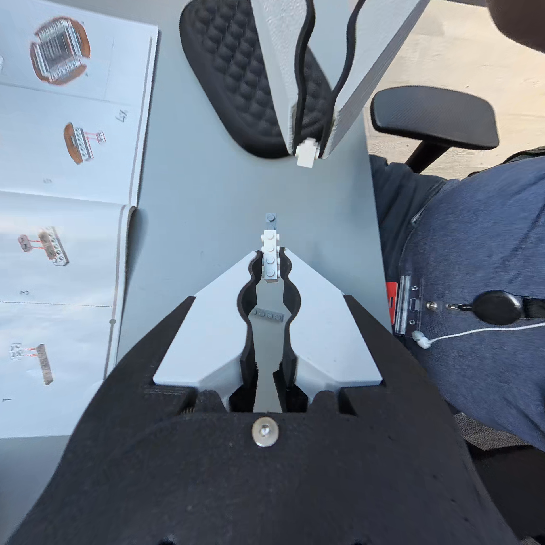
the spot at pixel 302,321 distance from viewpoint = 0.083 m
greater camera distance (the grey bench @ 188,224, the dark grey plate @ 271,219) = the grey bench
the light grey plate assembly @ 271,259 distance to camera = 0.140 m
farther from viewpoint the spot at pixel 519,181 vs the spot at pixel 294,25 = the spot at pixel 519,181
